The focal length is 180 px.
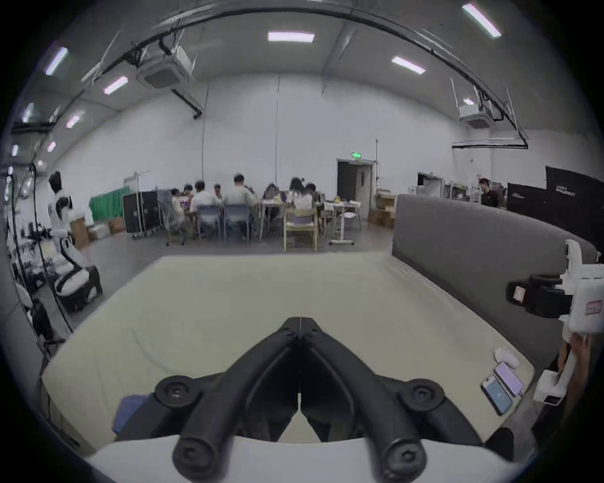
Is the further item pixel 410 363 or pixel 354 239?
pixel 354 239

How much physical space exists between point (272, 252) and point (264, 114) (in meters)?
5.008

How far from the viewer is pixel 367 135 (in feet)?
18.310

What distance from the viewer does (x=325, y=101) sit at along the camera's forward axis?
5.038 m

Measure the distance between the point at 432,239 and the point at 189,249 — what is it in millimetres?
3613

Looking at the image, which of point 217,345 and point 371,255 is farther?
point 371,255

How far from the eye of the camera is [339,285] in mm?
950

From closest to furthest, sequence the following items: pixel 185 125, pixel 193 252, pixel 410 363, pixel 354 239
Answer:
pixel 410 363 → pixel 193 252 → pixel 354 239 → pixel 185 125

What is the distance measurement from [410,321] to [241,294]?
2.619 feet

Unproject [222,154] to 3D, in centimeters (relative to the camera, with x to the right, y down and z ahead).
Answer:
(-269.8, -296.3, 520.8)

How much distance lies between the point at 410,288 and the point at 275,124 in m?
6.174

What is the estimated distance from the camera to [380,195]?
577.7cm

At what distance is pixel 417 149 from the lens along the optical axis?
5.922m

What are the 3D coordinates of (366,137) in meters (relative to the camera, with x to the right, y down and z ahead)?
(2.391, -3.883, 5.600)

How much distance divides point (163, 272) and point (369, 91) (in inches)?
321.10

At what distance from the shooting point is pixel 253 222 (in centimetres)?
360.3

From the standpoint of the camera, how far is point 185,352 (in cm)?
45.2

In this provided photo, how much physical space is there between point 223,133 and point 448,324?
685.7cm

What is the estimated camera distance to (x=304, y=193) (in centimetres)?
288.4

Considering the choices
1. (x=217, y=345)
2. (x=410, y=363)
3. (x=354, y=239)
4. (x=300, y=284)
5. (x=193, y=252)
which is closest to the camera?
(x=410, y=363)

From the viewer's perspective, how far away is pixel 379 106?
17.196 ft

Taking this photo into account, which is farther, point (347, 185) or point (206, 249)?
point (347, 185)

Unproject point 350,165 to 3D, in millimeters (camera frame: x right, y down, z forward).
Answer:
(1964, -3105, 6670)
